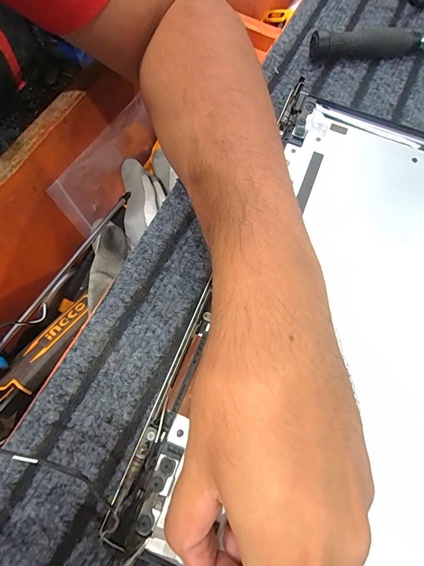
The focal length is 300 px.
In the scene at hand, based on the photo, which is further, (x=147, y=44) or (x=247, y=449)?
(x=147, y=44)

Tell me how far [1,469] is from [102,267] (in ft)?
0.56

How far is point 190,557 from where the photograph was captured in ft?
0.43

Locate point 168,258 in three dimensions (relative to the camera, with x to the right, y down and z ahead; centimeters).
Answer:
(-2.9, -1.7, 20.4)

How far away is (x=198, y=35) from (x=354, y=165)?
0.15 m

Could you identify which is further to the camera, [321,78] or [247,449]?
[321,78]

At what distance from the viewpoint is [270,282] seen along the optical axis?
0.383 feet

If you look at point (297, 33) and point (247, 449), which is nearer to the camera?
point (247, 449)

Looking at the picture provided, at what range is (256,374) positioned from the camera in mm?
110

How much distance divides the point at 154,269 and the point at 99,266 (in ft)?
0.39

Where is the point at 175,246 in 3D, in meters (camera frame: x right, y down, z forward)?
(-0.024, -0.025, 0.206)

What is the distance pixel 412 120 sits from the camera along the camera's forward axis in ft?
0.78

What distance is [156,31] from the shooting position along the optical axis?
0.19 m

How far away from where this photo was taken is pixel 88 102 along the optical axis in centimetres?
26.1

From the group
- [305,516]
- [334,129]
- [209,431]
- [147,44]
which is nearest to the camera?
[305,516]

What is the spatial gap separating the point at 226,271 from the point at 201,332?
0.243 feet

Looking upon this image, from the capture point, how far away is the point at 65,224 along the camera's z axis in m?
0.31

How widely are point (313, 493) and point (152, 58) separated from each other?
245 mm

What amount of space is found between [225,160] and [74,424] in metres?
0.16

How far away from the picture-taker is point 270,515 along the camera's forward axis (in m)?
0.10

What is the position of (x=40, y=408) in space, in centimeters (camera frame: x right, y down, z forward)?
(-9.6, 7.0, 17.9)

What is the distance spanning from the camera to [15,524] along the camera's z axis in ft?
0.54

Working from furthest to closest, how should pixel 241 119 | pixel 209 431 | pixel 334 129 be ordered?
pixel 334 129 > pixel 241 119 > pixel 209 431
